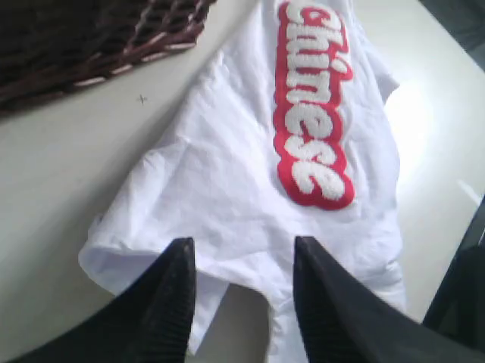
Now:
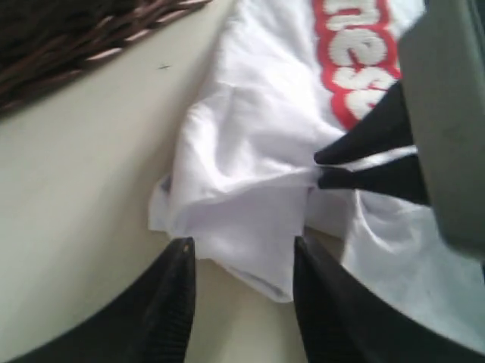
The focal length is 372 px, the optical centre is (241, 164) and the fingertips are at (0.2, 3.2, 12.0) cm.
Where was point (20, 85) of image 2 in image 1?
[11, 100]
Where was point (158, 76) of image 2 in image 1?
[134, 107]
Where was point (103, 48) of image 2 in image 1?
[90, 76]
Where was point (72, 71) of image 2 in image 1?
[56, 92]
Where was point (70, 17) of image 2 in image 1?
[65, 51]
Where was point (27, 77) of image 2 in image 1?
[17, 94]
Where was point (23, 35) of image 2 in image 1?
[21, 62]
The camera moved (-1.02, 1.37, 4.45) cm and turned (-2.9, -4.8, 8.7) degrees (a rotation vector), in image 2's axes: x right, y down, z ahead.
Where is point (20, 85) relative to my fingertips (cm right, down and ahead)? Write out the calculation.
Same point in image 1: (11, 100)
Lens distortion: small
With the camera's turn undone = (11, 100) rotated by (2.9, 4.8, -8.7) degrees = (42, 116)
Parallax in y = 116 − 85 = 31 px
Pixels from centre = 116 − 164 = -48 px
Depth = (focal length × move down − pixels from centre × move ahead) ÷ parallax = (372 × 1.37 − (-48) × 4.45) ÷ 31 = (509.64 − (-213.6)) ÷ 31 = 723.24 ÷ 31 = 23.3 cm
Right of the camera ≈ -13.6 cm
Down from the camera ≈ -4.9 cm
Offset = (right, down, depth) − fingertips = (-13.6, -4.9, 23.3) − (0.2, 3.2, 12.0) = (-13.8, -8.1, 11.3) cm
Would the fingertips close on that exact spot? no
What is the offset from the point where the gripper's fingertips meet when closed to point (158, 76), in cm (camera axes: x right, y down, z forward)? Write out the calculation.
Same point in image 1: (134, 107)
Lens distortion: small
With the camera's turn undone = (134, 107) rotated by (2.9, 4.8, -8.7) degrees = (158, 103)
Parallax in y = 103 − 76 = 27 px
Pixels from centre = 103 − 164 = -61 px
Depth = (focal length × move down − pixels from centre × move ahead) ÷ parallax = (372 × 1.37 − (-61) × 4.45) ÷ 27 = (509.64 − (-271.45)) ÷ 27 = 781.09 ÷ 27 = 28.9 cm
Right of the camera = (x − centre x) × depth ÷ focal length = (158 − 241) × 28.9 ÷ 372 = -6.4 cm
Down from the camera = (y − centre y) × depth ÷ focal length = (76 − 164) × 28.9 ÷ 372 = -6.8 cm
Offset = (right, down, depth) − fingertips = (-6.4, -6.8, 28.9) − (0.2, 3.2, 12.0) = (-6.6, -10.0, 16.9) cm
Would the fingertips close on that exact spot? no
